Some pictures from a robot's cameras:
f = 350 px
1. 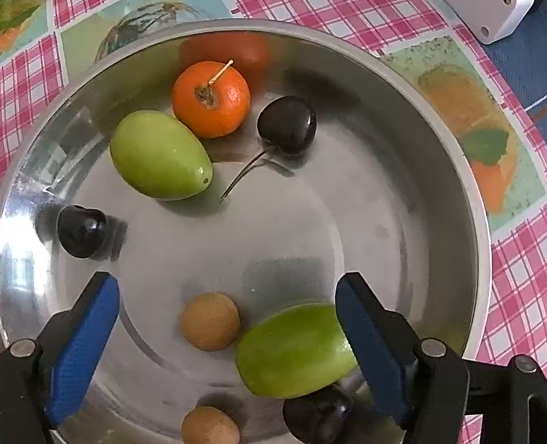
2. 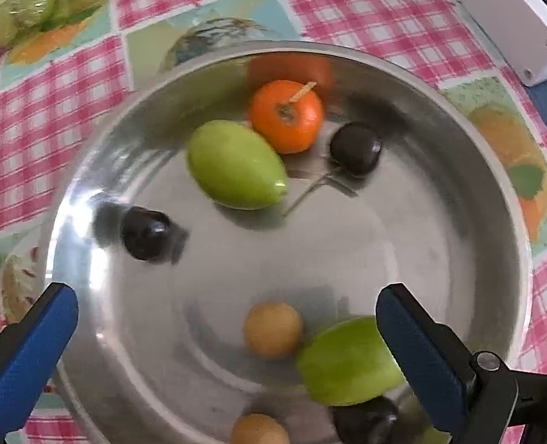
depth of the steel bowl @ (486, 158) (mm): 146
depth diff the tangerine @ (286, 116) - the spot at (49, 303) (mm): 74
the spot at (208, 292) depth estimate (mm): 172
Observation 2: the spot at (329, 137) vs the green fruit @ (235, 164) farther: spot at (329, 137)
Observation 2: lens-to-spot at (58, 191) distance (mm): 154
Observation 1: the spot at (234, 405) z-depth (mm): 153
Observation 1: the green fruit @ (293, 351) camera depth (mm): 126
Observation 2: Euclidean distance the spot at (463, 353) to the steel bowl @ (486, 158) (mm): 109
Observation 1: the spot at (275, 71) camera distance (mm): 165
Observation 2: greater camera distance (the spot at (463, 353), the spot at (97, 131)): spot at (97, 131)
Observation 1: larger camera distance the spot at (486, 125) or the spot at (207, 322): spot at (486, 125)
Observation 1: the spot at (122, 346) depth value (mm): 159
